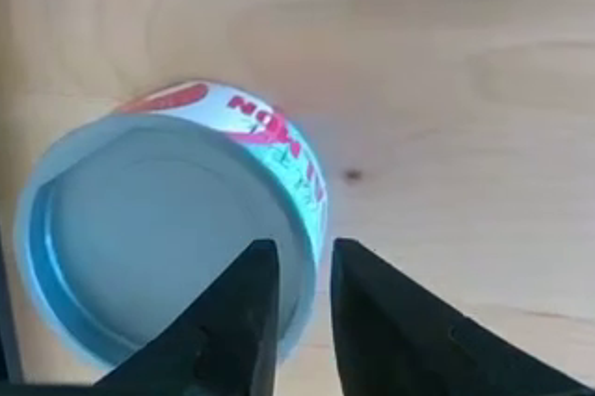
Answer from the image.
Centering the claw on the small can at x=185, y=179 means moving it 22 mm to the left and 11 mm up.
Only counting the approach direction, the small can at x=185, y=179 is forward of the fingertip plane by 14 mm.
